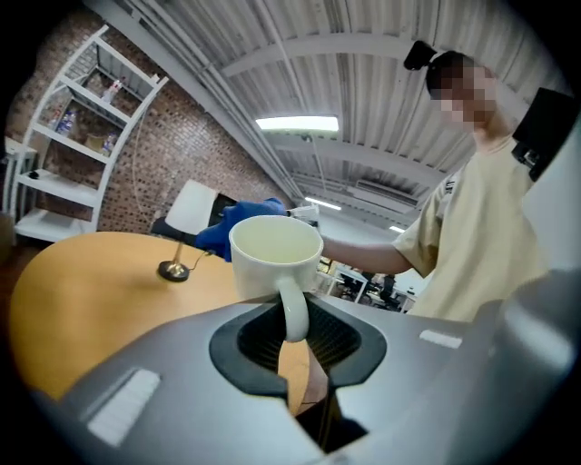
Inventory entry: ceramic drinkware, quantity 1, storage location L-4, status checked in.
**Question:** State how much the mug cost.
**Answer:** Can't tell from the photo.

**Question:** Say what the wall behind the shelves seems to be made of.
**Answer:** It seems to be made of brick.

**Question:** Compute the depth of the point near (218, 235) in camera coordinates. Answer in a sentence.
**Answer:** From the viewpoint of this photo, the point near (218, 235) is 0.18 m away.

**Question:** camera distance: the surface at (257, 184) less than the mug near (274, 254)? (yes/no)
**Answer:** no

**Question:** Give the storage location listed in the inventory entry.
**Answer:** L-4

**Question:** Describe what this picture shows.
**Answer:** A pale mug is seen up close at a black gripper beside a rounded table, with a person in a light T-shirt standing on the right and white shelves against a brick wall on the left.

